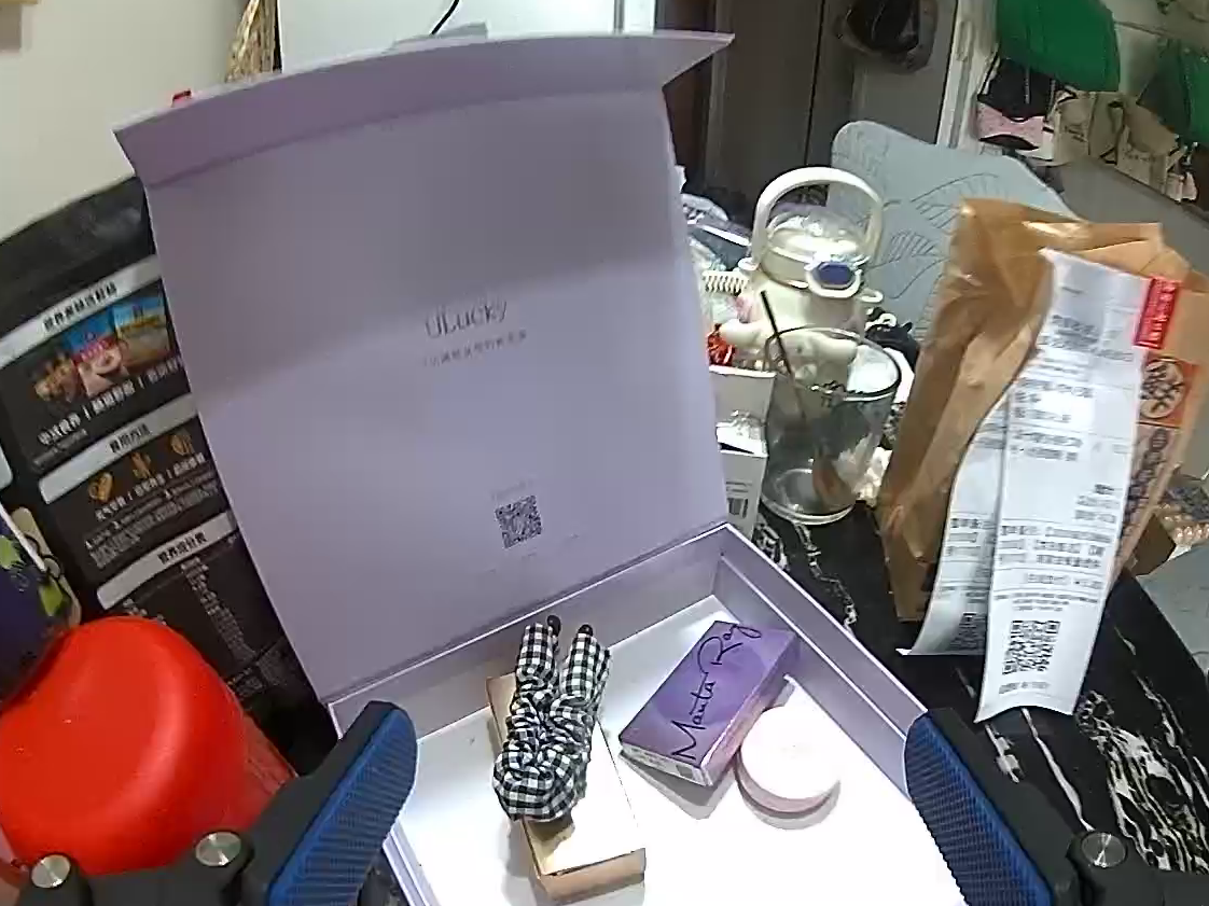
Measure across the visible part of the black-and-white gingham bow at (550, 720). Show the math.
Real size ≈ 3.4 cm
Edge pixels: (509, 712), (593, 730)
Size in pixels = √((593 − 509)² + (730 − 712)²) = 86 px
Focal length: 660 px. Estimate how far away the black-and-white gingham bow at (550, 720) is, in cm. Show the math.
Distance from the camera = focal length × real size ÷ size in pixels = 660 × 3.4 ÷ 86 = 26.1 cm
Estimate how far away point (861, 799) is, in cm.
28.9
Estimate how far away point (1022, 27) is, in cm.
112.6
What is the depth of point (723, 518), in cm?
34.6
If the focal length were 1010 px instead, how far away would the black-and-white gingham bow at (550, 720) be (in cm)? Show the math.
Distance from the camera = focal length × real size ÷ size in pixels = 1010 × 3.4 ÷ 86 = 39.9 cm
